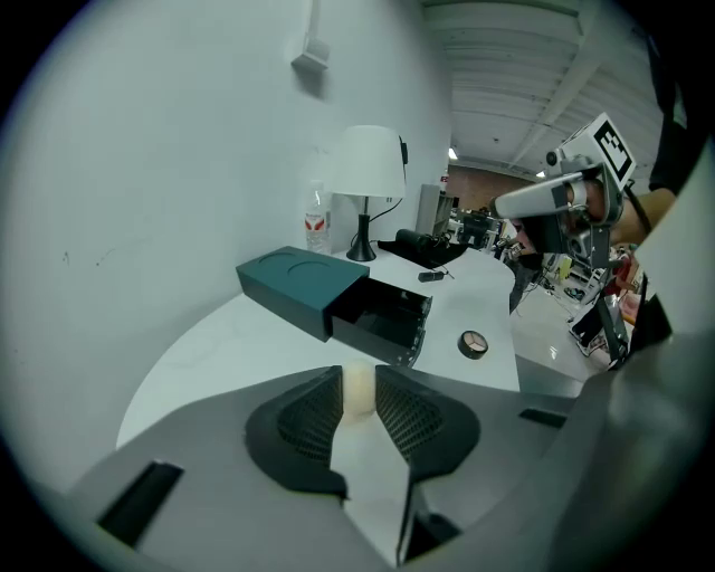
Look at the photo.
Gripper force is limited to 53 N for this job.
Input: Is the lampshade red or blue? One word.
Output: White
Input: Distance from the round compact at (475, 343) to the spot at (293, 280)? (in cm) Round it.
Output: 32
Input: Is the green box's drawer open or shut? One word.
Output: Open
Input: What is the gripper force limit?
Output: The gripper force limit is 53 N.
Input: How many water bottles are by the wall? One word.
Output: One
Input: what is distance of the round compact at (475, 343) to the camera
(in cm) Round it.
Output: 23
